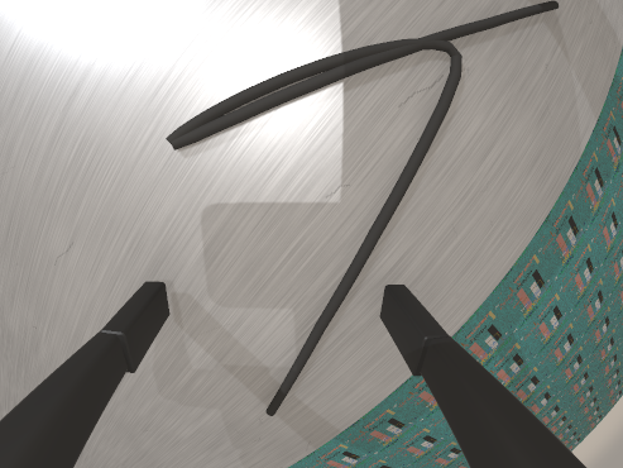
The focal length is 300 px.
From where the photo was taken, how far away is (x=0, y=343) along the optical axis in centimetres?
11.0

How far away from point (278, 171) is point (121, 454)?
8.26 inches

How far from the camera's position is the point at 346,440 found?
4.519 ft

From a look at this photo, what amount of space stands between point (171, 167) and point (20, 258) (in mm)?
100

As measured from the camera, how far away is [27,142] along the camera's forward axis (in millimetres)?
87

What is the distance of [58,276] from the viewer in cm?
10.4

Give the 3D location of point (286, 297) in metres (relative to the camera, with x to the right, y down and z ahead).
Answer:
(-0.010, 0.024, 0.114)

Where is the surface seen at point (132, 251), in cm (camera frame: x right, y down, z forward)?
(-7.1, 0.6, 10.4)

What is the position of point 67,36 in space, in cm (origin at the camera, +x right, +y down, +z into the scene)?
(-9.9, -8.8, 7.8)

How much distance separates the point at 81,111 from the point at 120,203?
1.69 inches

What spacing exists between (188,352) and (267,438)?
0.068 m

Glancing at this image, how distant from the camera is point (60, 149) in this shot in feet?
0.298

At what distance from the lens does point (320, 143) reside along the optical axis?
0.331 ft

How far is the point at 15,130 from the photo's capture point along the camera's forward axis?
0.279 feet

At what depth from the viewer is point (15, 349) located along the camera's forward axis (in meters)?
0.112

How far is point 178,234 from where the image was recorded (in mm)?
105
